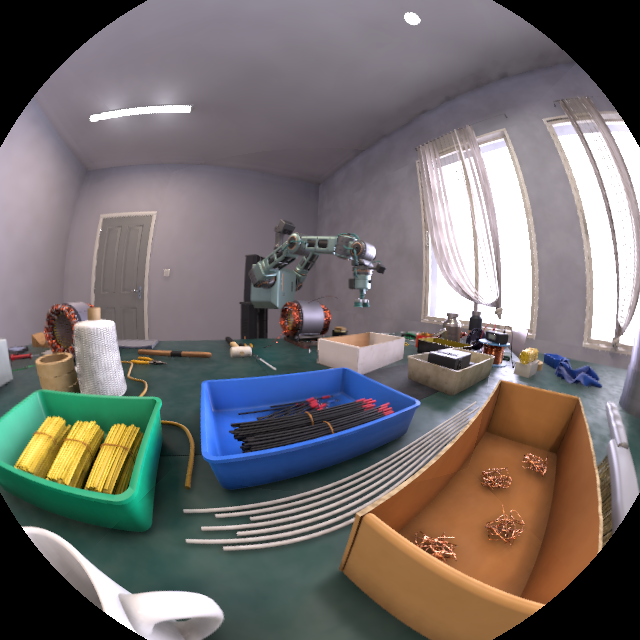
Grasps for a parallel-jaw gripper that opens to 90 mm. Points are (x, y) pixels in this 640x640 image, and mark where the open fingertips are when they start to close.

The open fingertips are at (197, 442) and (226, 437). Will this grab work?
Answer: Yes

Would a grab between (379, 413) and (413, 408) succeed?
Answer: Yes

